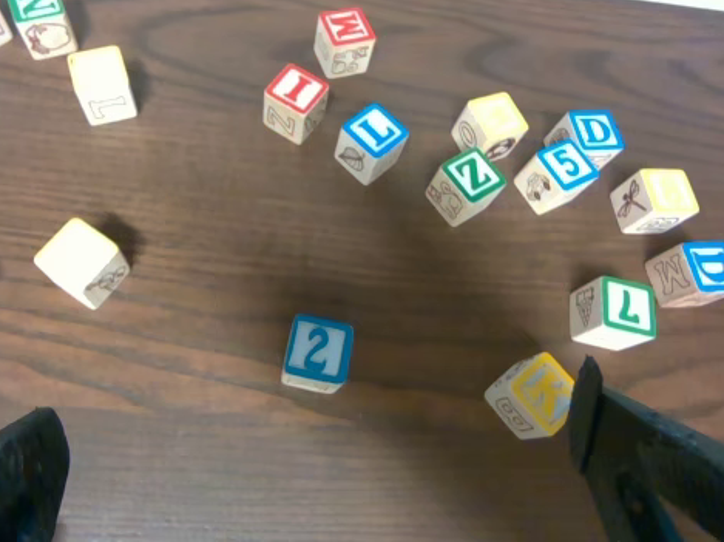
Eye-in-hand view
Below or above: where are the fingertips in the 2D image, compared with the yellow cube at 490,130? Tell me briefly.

In the 2D image, the fingertips are below the yellow cube at 490,130.

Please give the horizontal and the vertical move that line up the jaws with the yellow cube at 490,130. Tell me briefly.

Shift it 10.9cm to the right and 1.8cm up.

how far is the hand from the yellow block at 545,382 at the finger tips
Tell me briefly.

It measures 19.2cm.

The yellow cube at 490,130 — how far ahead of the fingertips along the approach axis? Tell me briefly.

It's 24.0cm.

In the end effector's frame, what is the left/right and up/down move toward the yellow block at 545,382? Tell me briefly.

You'd move 11.6cm to the right and 8.5cm down.

